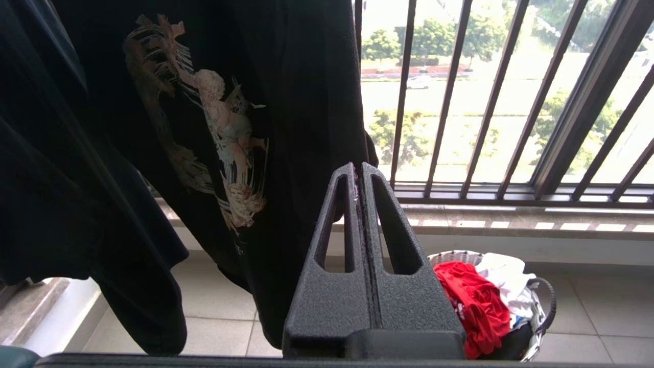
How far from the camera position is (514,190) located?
3.821 feet

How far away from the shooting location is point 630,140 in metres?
1.000

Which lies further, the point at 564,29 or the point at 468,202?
the point at 468,202

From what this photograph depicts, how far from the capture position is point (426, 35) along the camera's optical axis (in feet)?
2.725

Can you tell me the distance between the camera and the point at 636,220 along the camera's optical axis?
1.100 m

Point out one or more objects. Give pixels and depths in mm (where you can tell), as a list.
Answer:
- black printed T-shirt (205, 128)
- red garment (473, 301): 748 mm
- basket (450, 253): 975 mm

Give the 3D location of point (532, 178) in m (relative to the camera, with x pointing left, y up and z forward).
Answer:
(-0.728, 0.022, 1.162)

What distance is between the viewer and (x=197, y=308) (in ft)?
4.081

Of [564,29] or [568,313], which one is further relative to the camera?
[568,313]

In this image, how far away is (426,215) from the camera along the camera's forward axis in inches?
45.93

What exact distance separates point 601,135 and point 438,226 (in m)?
0.552

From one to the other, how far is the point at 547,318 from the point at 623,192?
0.612 meters

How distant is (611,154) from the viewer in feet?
3.418

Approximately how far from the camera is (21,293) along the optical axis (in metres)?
1.044

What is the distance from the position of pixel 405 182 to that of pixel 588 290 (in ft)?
2.596

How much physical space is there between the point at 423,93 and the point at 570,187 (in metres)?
0.668

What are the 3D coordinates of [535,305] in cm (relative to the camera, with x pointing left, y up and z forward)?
(-53.2, -30.6, 83.3)

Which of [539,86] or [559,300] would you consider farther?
[559,300]
